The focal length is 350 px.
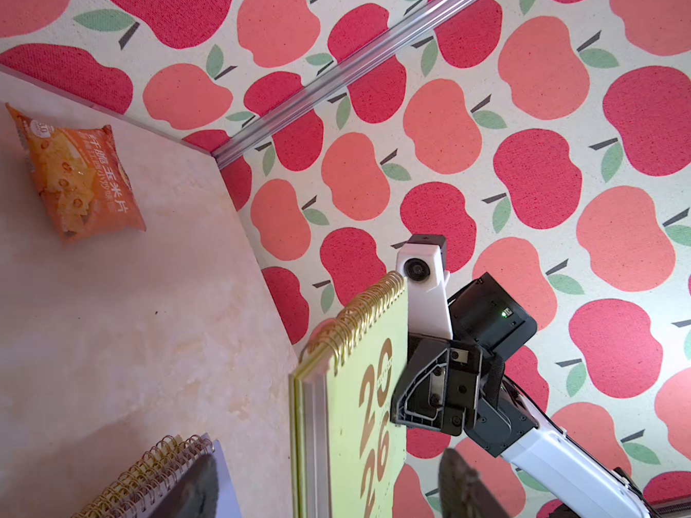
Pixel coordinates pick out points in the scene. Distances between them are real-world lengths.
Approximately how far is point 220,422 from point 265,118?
61.7 cm

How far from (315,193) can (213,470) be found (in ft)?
2.454

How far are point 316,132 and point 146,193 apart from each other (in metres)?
0.418

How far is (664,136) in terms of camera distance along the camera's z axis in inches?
26.21

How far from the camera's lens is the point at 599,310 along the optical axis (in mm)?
696

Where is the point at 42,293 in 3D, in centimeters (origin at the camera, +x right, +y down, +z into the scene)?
(-28.8, 3.0, 30.7)

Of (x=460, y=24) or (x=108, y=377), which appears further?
(x=460, y=24)

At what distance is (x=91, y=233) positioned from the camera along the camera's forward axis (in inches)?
13.91

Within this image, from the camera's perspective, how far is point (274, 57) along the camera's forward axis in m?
0.646

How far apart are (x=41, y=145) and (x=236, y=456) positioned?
1.345 feet

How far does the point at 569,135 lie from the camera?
698 mm

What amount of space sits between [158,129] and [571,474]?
795 mm

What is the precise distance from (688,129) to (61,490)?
1001mm

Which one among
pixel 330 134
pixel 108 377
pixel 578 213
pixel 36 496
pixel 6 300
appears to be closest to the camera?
pixel 36 496

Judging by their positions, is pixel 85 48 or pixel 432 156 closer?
pixel 85 48

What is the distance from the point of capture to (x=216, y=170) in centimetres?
75.2

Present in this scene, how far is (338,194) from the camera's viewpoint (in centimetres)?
79.6

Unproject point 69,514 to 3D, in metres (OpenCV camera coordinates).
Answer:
(-0.222, 0.193, 0.256)

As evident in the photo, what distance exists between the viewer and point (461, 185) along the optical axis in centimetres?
74.1

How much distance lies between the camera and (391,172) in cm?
77.0

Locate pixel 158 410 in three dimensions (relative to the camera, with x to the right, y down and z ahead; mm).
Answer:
(-212, 160, 370)

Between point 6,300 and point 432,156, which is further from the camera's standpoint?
point 432,156

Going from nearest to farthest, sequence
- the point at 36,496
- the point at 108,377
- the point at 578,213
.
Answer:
1. the point at 36,496
2. the point at 108,377
3. the point at 578,213
